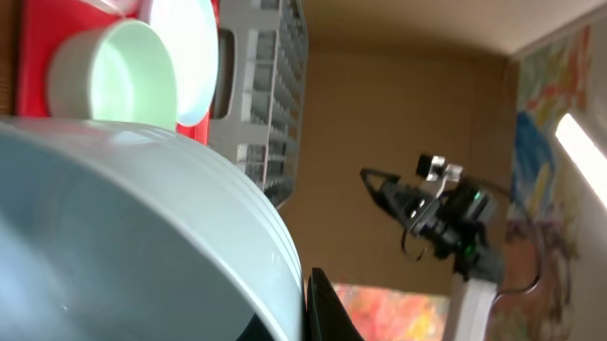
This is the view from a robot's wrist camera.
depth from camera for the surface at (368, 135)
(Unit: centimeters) 103.1 cm
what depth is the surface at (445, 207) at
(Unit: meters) 0.551 m
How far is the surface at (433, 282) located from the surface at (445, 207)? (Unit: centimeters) 62.2 cm
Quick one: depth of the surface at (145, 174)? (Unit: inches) 2.5 in
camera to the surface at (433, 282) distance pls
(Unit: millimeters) 1063 mm
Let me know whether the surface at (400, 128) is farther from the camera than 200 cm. no
